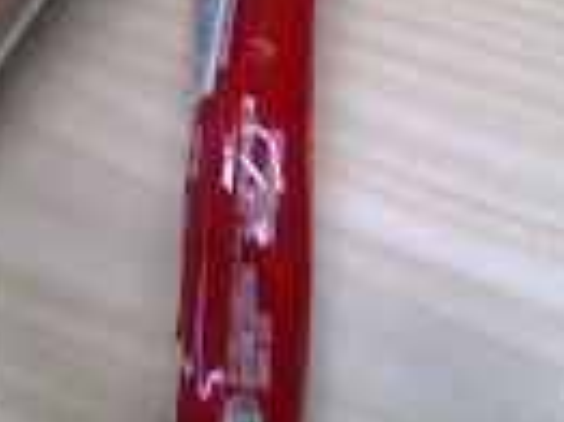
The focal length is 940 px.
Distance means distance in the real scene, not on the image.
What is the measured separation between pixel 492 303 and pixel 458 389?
16 mm

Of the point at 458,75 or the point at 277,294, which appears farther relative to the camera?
the point at 458,75

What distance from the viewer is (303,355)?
14.2 cm

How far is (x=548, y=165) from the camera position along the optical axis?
0.552 ft

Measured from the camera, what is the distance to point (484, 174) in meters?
0.167

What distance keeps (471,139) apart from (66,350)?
0.261 feet

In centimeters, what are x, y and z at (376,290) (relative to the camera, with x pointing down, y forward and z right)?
(1.3, 15.5, 1.5)

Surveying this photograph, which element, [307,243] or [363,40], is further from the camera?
[363,40]

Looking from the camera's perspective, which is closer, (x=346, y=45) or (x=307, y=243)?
(x=307, y=243)

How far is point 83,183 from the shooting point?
0.161 meters

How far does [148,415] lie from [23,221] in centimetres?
4.1

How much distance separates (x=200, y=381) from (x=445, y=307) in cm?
4.3

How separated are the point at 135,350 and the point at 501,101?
8.1 centimetres

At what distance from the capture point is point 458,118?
172 mm

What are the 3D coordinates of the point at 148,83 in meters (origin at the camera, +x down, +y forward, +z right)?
(-0.024, 0.173, -0.025)

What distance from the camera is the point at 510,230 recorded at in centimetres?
16.1

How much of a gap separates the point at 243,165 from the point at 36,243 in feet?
0.123

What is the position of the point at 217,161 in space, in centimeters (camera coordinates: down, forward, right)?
(-0.8, 15.2, -1.1)

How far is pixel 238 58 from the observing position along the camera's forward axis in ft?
0.533

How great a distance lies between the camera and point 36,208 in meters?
0.158

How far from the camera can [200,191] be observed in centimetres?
15.1
